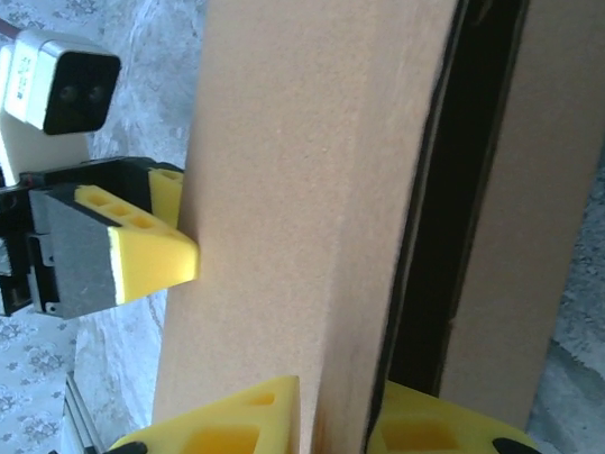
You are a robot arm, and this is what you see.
estimated depth of pixel 310,87 (meters): 0.15
pixel 66,309 range from camera (meters): 0.20
far object pixel 327,217 vs pixel 253,224: pixel 253,224
pixel 253,224 distance from pixel 310,87 (meters): 0.06
